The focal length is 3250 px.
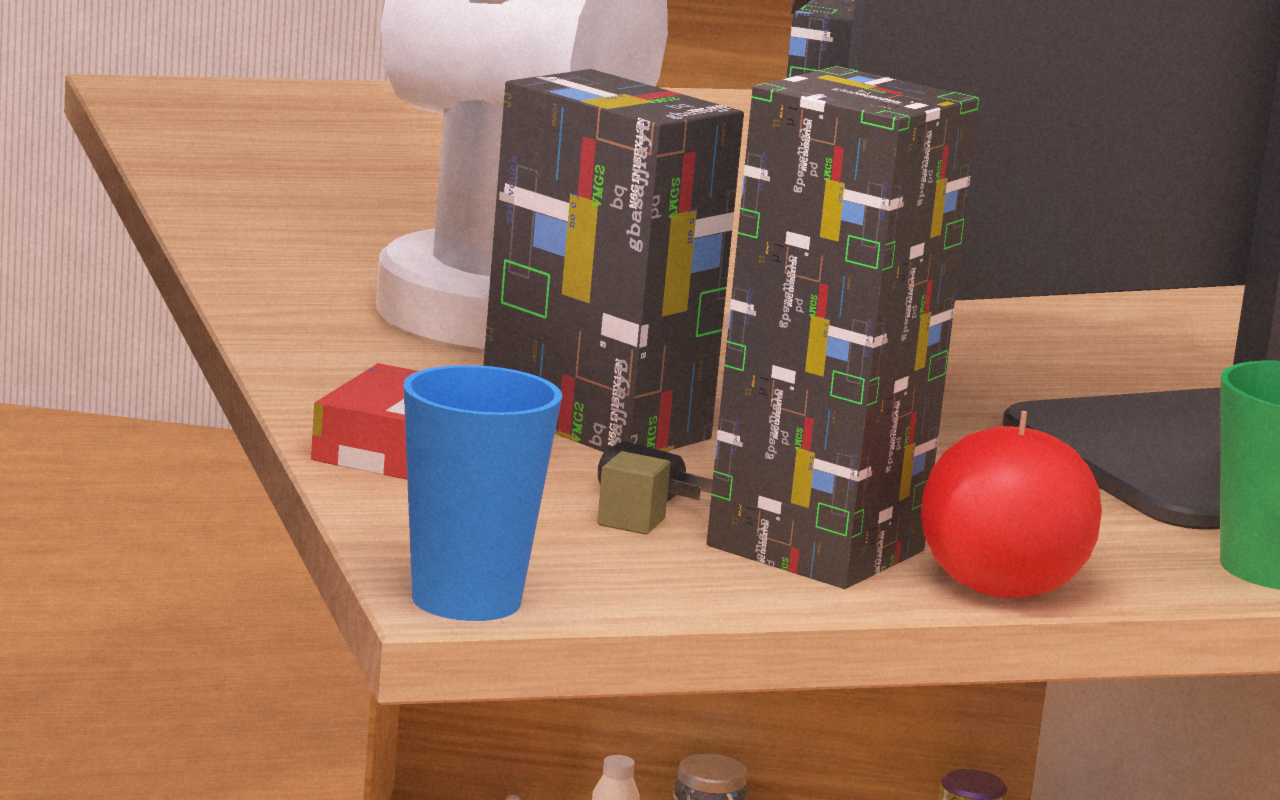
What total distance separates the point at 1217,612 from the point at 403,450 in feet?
1.236

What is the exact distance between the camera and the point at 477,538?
1331mm

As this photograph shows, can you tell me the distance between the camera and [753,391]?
1.426 meters

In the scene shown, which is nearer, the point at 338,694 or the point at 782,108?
the point at 782,108

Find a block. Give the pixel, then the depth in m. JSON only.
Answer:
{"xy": [633, 492], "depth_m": 1.460}

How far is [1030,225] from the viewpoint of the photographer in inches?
60.49

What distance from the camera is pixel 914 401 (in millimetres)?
1431

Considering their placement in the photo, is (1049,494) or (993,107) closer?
(1049,494)

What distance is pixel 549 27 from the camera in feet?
5.431

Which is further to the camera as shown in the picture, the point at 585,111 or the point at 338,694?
the point at 338,694

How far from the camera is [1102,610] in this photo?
1.425m

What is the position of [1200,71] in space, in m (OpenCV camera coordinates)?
(0.268, -0.157, 1.553)

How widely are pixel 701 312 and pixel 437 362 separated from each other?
17.8 cm

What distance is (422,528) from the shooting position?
4.395 ft

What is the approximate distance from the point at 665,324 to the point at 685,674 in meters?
0.240

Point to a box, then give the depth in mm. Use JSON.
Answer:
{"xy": [614, 253], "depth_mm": 1542}

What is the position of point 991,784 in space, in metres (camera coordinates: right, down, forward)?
(0.346, 0.379, 3.204)

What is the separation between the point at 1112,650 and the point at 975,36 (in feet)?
0.948

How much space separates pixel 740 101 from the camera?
235.3 cm
